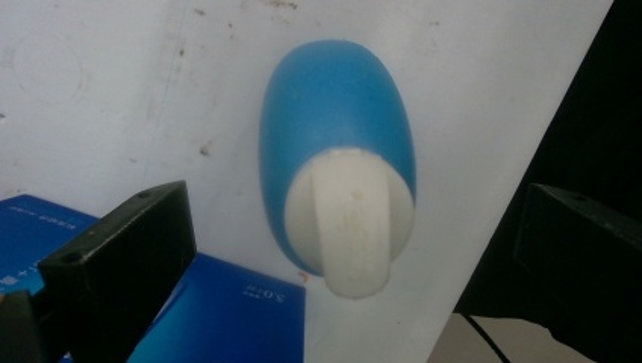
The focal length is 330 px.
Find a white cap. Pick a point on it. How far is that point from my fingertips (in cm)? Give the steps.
Where the fingertips would meet: pixel (349, 203), depth ≈ 11.4 cm
White cap: pixel (349, 227), depth ≈ 7.6 cm
Ahead = object depth - fingertip depth = 7.6 - 11.4 = -3.8 cm
Right of the fingertips ≈ -0.3 cm
Down from the fingertips ≈ 0.3 cm
Total distance = sqrt(ahead^2 + right^2 + down^2) = sqrt((-3.8)^2 + (-0.3)^2 + 0.3^2) = 3.8 cm
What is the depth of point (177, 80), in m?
0.25
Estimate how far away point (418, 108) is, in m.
0.26
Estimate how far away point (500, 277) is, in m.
0.41
